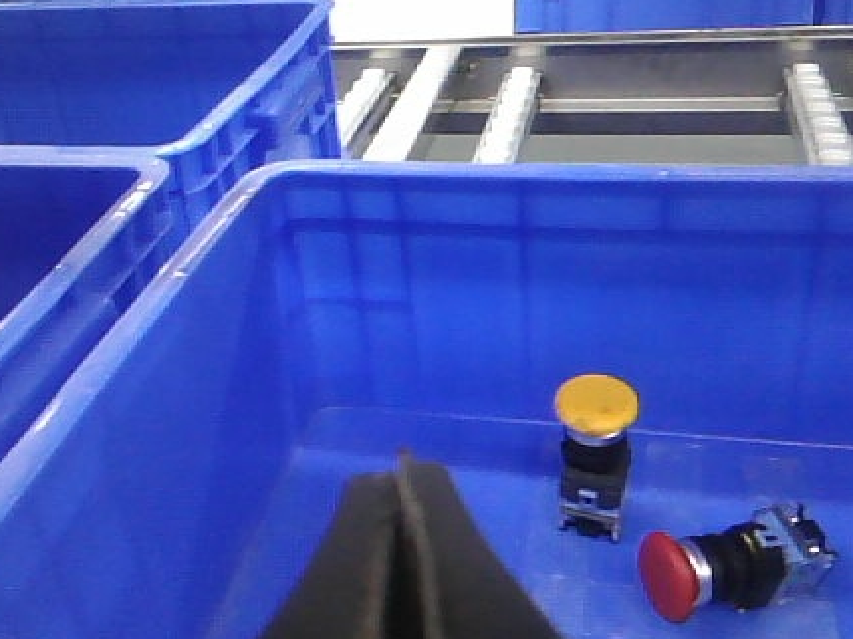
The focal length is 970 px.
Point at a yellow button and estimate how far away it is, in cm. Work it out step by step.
Pixel: (598, 405)
Edge pixels: (556, 404), (637, 404)
Span in the image = 637 - 556 = 81 px
Actual span ≈ 3.7 cm
Distance = focal length × actual span / span in the image = 970 × 3.7 / 81 = 44.3 cm
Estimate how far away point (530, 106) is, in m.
1.055
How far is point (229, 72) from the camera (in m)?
0.849
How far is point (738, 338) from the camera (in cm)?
50.2
